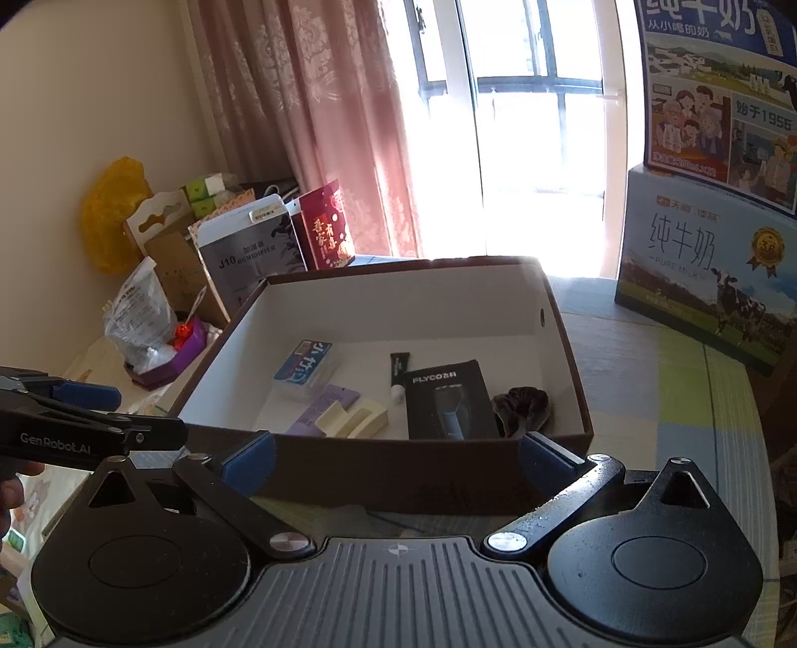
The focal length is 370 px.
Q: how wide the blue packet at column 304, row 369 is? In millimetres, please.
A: Close to 87 mm.
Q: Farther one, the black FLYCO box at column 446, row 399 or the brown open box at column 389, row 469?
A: the black FLYCO box
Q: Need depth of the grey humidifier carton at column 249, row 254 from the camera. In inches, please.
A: Roughly 18.6 in.
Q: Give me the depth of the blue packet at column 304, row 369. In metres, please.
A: About 0.441 m.
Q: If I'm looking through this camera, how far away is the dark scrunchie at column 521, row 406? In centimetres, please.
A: Close to 33.8 cm.
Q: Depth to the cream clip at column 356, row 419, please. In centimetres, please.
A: That's 37.6 cm.
